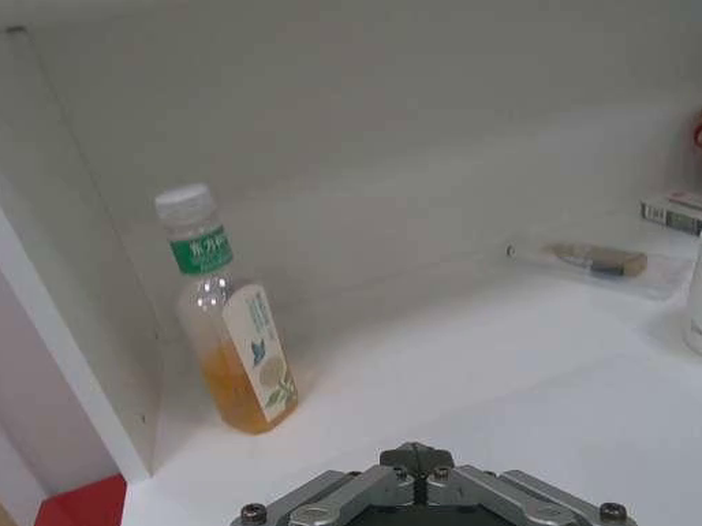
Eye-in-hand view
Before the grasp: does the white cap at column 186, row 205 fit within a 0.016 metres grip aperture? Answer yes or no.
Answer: no
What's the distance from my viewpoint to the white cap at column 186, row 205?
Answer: about 37.7 centimetres
